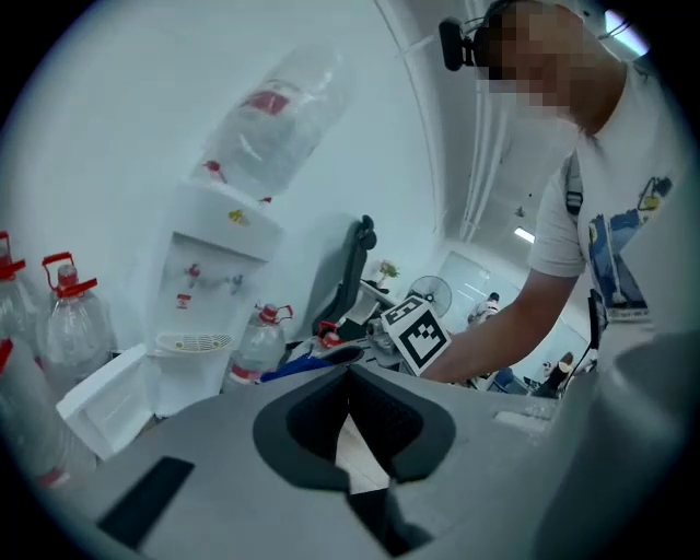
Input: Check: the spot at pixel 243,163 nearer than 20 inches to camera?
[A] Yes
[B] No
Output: A
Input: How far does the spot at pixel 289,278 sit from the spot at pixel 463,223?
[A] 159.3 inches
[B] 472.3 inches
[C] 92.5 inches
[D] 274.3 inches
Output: A
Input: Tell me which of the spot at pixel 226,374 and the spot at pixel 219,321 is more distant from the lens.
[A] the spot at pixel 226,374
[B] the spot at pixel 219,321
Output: A
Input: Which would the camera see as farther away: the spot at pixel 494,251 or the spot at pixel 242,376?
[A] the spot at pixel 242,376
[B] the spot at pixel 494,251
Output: B
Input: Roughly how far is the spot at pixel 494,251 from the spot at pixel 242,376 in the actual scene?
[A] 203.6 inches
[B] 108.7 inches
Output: A
